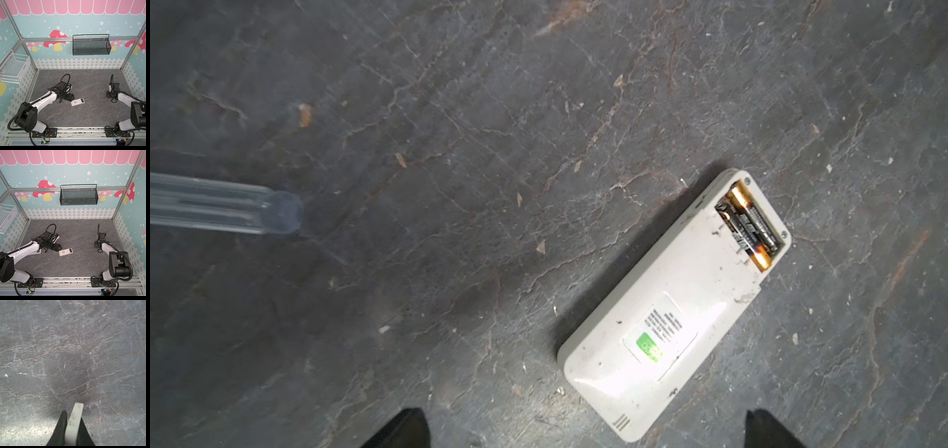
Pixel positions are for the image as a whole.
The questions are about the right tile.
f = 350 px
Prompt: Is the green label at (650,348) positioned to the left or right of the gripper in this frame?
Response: right

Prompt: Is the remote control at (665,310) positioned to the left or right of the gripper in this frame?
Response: right

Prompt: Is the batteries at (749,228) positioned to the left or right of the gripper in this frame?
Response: right

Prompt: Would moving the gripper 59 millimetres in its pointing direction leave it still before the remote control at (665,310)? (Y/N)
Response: Y

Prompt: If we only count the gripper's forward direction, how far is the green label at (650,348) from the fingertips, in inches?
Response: about 2.6 inches

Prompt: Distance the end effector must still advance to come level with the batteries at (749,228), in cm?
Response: about 10.6 centimetres

